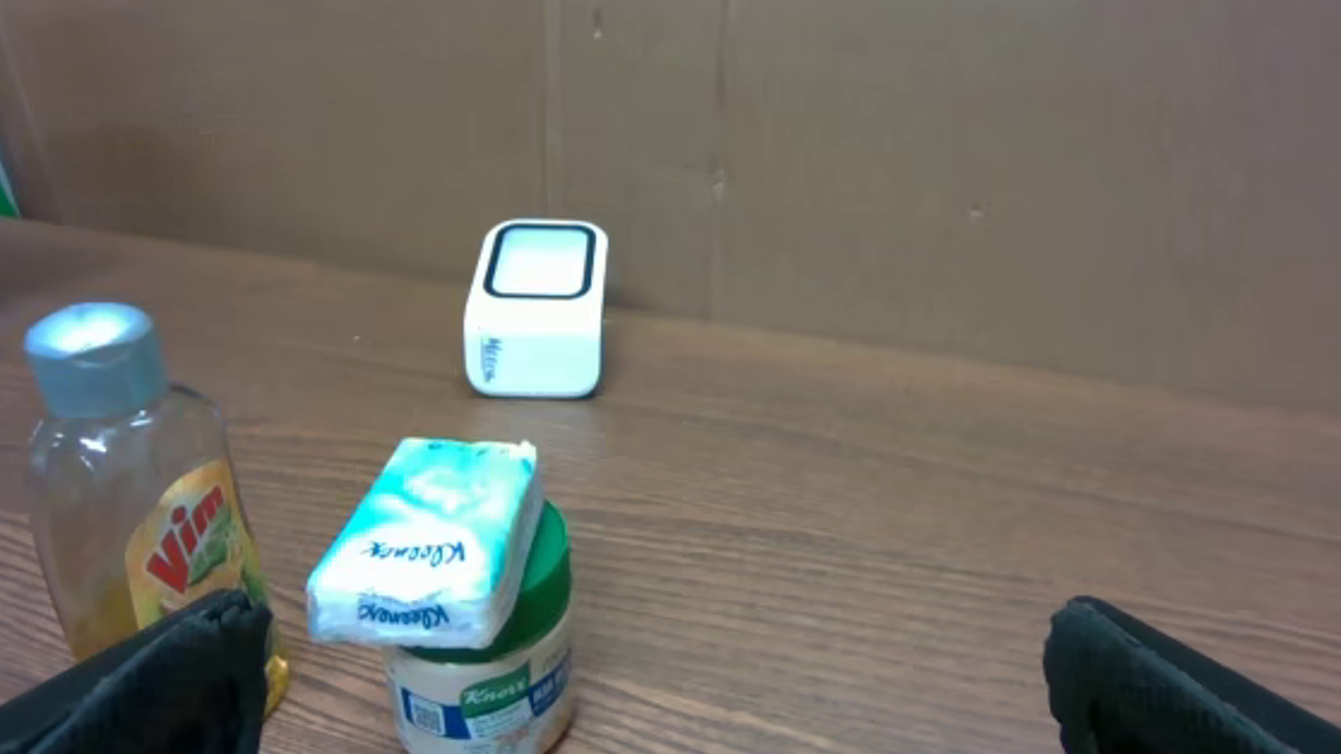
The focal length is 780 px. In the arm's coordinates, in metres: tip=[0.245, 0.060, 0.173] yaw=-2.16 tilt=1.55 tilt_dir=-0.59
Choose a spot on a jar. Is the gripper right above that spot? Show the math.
Jar: pixel (481, 699)
Where the gripper would land: below the image
Error right in the image ~ -0.058 m
Error up in the image ~ 0.104 m
Image right, in the arm's axes = (cos(yaw), sin(yaw)) = (cos(-2.16), sin(-2.16)) = (-0.556, -0.831)
Image up, in the arm's axes = (-sin(yaw), cos(yaw)) = (0.831, -0.556)
Move = error right * image right + error up * image up = -0.058 * (-0.556, -0.831) + 0.104 * (0.831, -0.556) = (0.119, -0.010) m
Target = tip + move = (0.245, 0.060) + (0.119, -0.010) = (0.364, 0.050) m
Length of the move = sqrt(0.119**2 + (-0.010)**2) = 0.119 m
Lined up (within 0.02 m)? 0.119 >= 0.02, so no
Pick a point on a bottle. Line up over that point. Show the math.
Bottle: pixel (140, 527)
Where the gripper would land: below the image
Error right in the image ~ -0.162 m
Error up in the image ~ 0.118 m
Image right, in the arm's axes = (cos(yaw), sin(yaw)) = (cos(-2.16), sin(-2.16)) = (-0.556, -0.831)
Image up, in the arm's axes = (-sin(yaw), cos(yaw)) = (0.831, -0.556)
Move = error right * image right + error up * image up = -0.162 * (-0.556, -0.831) + 0.118 * (0.831, -0.556) = (0.188, 0.069) m
Target = tip + move = (0.245, 0.060) + (0.188, 0.069) = (0.433, 0.129) m
Length of the move = sqrt(0.188**2 + 0.069**2) = 0.200 m
Lined up to begin with (within 0.02 m)? 0.200 >= 0.02, so no
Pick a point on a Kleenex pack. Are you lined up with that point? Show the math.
Kleenex pack: pixel (419, 575)
Where the gripper would land: below the image
Error right in the image ~ -0.068 m
Error up in the image ~ 0.093 m
Image right, in the arm's axes = (cos(yaw), sin(yaw)) = (cos(-2.16), sin(-2.16)) = (-0.556, -0.831)
Image up, in the arm's axes = (-sin(yaw), cos(yaw)) = (0.831, -0.556)
Move = error right * image right + error up * image up = -0.068 * (-0.556, -0.831) + 0.093 * (0.831, -0.556) = (0.115, 0.005) m
Target = tip + move = (0.245, 0.060) + (0.115, 0.005) = (0.360, 0.065) m
Length of the move = sqrt(0.115**2 + 0.005**2) = 0.115 m
Lined up (within 0.02 m)? 0.115 >= 0.02, so no
